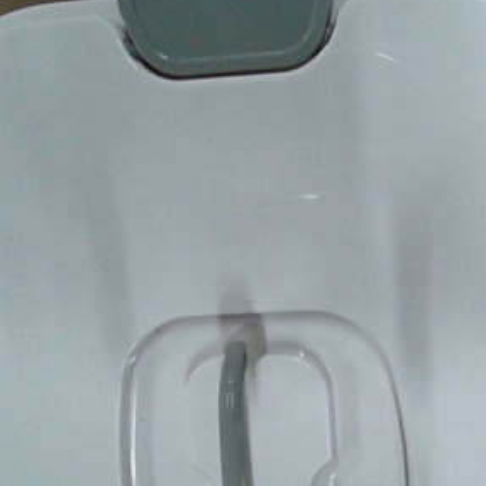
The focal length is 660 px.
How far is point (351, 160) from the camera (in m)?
0.199
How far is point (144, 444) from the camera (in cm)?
22.4
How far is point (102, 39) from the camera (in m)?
0.198
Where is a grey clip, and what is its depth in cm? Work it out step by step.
Position in the image: (226, 21)
Endpoints: (129, 31), (330, 12)
Size in the image = sqrt((330 - 129)^2 + (31 - 12)^2) = 202 px
True size ≈ 6.0 cm
Depth = focal length * true size / size in the image = 660 * 6.0 / 202 = 19.6 cm
